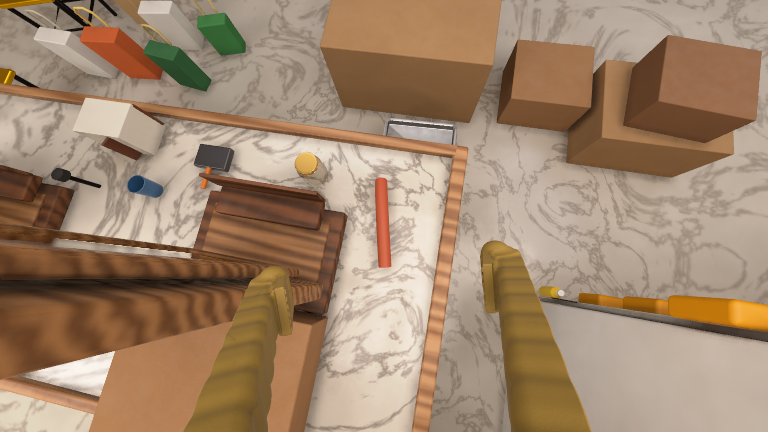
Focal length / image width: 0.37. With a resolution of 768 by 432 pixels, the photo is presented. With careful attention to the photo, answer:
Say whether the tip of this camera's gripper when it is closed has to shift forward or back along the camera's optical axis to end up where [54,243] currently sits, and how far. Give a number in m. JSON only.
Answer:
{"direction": "forward", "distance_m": 0.159}

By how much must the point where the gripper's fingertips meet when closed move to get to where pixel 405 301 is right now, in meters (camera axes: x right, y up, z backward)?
(0.070, -0.236, -0.769)

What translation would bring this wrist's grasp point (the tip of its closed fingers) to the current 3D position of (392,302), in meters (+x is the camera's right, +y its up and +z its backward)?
(0.027, -0.240, -0.771)

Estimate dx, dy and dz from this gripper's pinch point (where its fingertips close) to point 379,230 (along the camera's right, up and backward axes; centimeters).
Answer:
(-1.6, 0.0, -76.1)

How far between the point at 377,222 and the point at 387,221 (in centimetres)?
3.3

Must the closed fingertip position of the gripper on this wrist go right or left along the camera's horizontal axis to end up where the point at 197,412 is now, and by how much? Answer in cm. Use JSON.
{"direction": "left", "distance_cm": 5.8}

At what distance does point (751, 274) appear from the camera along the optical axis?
5.386 feet

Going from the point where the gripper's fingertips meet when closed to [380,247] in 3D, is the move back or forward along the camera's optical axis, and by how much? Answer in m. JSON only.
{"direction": "forward", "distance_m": 0.759}

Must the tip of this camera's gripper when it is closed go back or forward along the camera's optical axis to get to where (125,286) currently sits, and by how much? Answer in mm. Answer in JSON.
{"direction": "forward", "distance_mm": 124}

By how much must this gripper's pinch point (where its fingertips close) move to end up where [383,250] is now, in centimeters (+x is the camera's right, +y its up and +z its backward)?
(-0.3, -6.5, -75.6)

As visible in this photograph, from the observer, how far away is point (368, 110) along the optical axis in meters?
2.01

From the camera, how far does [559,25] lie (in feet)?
6.66

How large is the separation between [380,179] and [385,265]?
0.29 m

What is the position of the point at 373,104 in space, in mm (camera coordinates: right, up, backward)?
(-67, 714, -1923)

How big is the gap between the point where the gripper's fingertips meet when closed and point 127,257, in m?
0.31

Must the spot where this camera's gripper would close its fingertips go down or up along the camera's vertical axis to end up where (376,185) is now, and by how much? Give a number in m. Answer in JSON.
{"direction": "up", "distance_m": 0.153}

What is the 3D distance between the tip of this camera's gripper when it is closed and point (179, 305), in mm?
282

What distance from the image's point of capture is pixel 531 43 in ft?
5.61

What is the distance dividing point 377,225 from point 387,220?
0.04 m

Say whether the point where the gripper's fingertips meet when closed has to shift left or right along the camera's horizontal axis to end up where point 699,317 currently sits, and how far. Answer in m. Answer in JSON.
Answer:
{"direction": "right", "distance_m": 0.640}
